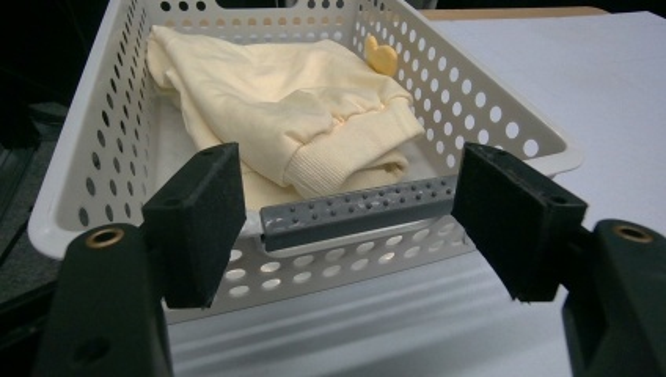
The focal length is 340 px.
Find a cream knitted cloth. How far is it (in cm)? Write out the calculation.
Pixel: (294, 99)
Edge pixels: (184, 115), (417, 136)
Size in the image = sqrt((417 - 184)^2 + (136 - 115)^2) = 234 px
Actual size: about 14.3 cm
Depth = focal length * actual size / size in the image = 340 * 14.3 / 234 = 20.8 cm
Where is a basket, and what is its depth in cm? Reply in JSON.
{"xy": [126, 146], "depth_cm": 17.6}
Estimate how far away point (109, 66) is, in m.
0.174
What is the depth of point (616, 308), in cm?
5.7
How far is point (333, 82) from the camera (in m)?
0.262
